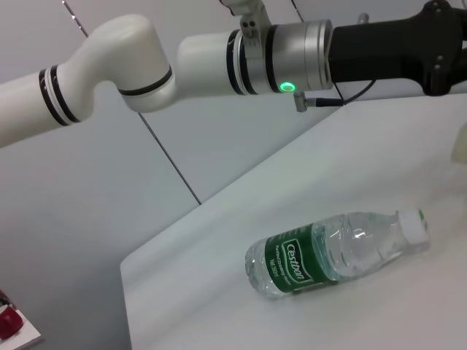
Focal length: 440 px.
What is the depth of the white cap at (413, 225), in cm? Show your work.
Real span ≈ 3.0 cm
Edges: (409, 210), (418, 243)
Apparent span = sqrt((418 - 409)^2 + (243 - 210)^2) = 34 px
Distance from the camera = focal length * real span / apparent span = 440 * 3.0 / 34 = 38.8 cm
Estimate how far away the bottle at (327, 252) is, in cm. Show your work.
Real span ≈ 17.6 cm
Edges: (248, 276), (425, 223)
Apparent span = sqrt((425 - 248)^2 + (276 - 223)^2) = 185 px
Distance from the camera = focal length * real span / apparent span = 440 * 17.6 / 185 = 41.9 cm
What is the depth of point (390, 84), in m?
0.839
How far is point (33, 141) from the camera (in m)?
0.800
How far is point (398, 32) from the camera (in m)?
0.367
